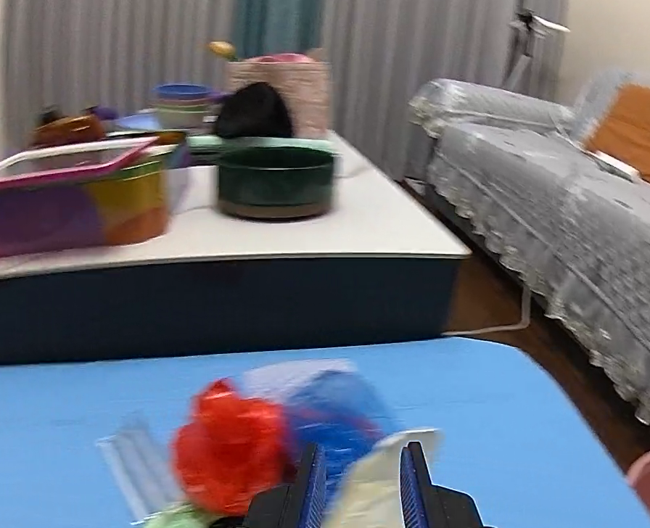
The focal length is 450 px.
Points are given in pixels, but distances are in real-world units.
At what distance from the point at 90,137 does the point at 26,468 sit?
37.2 cm

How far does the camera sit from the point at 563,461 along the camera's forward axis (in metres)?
0.302

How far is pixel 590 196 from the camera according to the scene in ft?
2.884

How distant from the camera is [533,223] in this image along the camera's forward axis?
1096 mm

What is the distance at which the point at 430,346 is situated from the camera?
1.450 ft

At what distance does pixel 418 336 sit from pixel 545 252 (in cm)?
75.0

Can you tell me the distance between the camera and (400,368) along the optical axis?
0.407 m

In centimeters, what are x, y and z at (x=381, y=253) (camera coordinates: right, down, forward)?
(5.2, -1.0, 41.2)

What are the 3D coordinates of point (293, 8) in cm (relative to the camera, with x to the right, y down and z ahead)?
(-17.0, -121.0, 185.1)

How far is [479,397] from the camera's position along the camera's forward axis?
0.374m

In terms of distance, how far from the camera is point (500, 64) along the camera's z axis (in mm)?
2166

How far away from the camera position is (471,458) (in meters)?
0.309

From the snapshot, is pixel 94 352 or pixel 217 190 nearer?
pixel 94 352

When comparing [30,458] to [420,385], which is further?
[420,385]

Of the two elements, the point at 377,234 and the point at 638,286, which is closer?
the point at 377,234

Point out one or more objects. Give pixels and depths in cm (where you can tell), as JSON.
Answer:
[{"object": "blue plastic bag", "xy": [339, 408], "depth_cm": 25.9}, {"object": "blue table", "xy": [2, 524], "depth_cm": 21.7}, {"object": "colourful box", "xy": [67, 209], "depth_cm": 37.4}, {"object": "clear wrapper", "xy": [140, 463]}, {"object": "dark green pot", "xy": [278, 180], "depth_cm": 44.8}, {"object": "white low table", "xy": [191, 241], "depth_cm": 41.1}]

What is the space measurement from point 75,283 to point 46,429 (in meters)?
0.133

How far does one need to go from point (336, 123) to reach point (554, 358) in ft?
5.279
